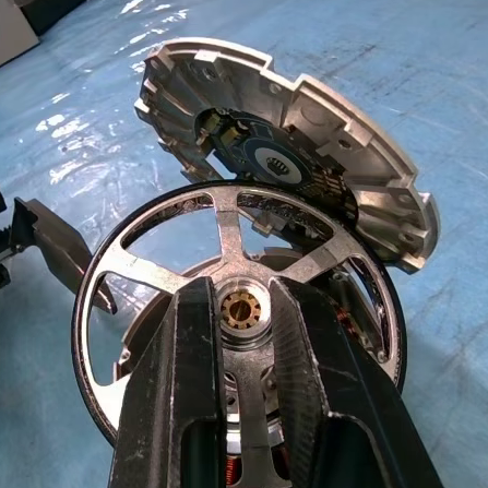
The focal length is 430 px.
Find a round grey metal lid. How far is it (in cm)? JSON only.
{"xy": [213, 96], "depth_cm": 11.5}
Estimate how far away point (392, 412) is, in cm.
6.2
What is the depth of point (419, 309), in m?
0.164
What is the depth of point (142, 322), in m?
0.117
